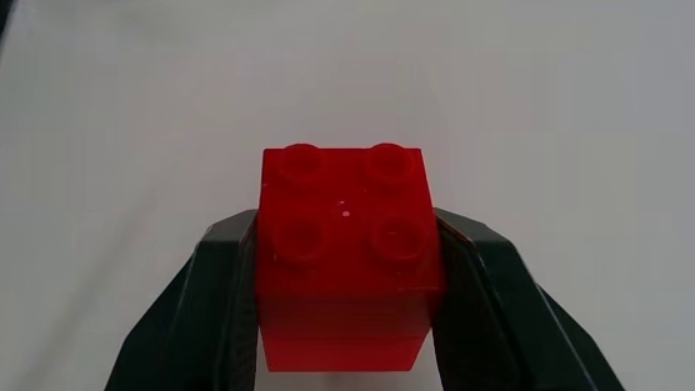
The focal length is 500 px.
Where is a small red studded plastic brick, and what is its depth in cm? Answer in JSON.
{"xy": [344, 255], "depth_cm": 8.1}
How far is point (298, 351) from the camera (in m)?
0.096
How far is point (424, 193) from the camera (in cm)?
8.8
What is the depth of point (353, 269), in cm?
7.9
